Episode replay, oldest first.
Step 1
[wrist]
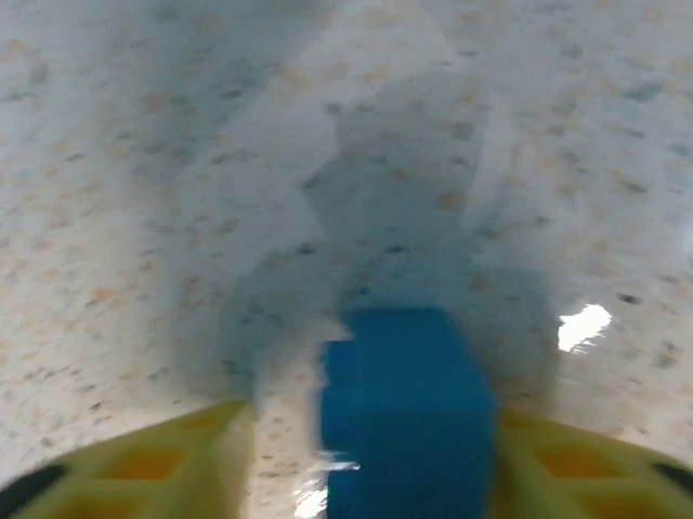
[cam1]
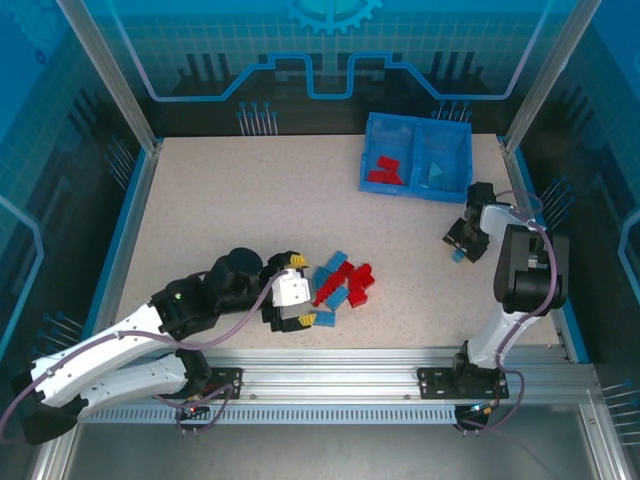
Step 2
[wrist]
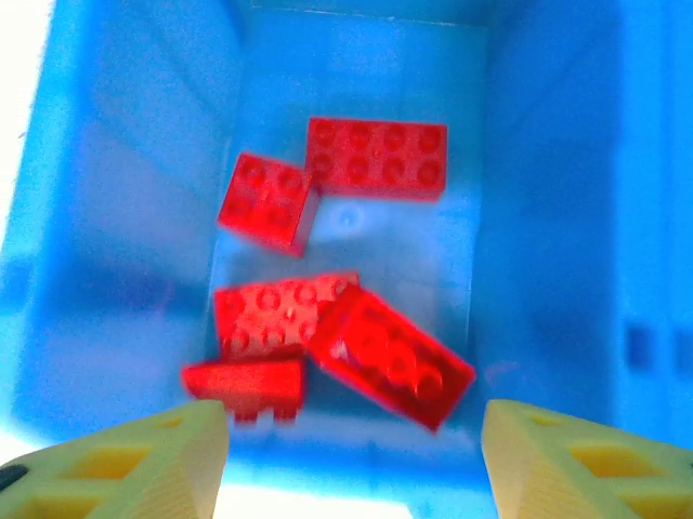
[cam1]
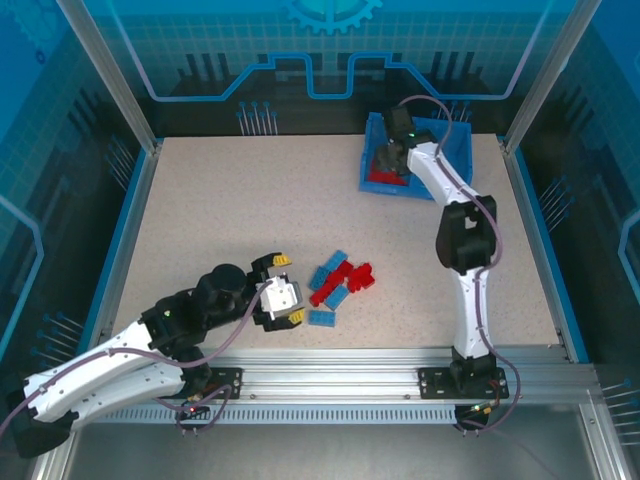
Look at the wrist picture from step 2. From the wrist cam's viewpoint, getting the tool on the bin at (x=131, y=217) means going up.
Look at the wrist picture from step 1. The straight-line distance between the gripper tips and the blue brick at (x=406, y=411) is 3.6 centimetres.
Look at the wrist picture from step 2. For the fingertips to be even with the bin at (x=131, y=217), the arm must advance 5.7 centimetres.
